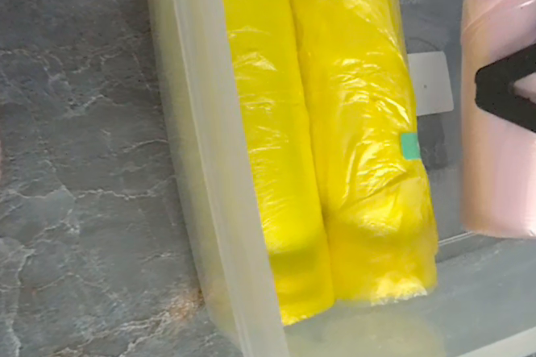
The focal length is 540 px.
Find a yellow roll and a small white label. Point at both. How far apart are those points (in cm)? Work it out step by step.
Yellow roll: at (371, 179), depth: about 20.7 cm
Small white label: at (430, 81), depth: about 28.8 cm
Offset across the image: about 6.5 cm
Depth offset = 28.8 - 20.7 = 8.1 cm
Straight-line distance = sqrt(offset across the image^2 + depth offset^2) = sqrt(6.5^2 + 8.1^2) = 10.4 cm
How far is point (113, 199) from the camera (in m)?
0.214
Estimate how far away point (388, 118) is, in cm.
20.9
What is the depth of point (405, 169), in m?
0.210
